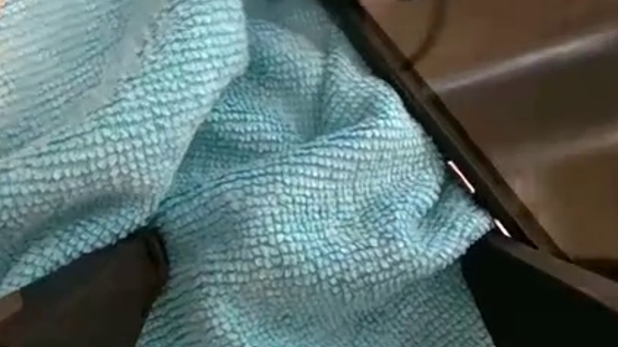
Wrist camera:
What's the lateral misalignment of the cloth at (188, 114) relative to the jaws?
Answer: left by 2.9 cm
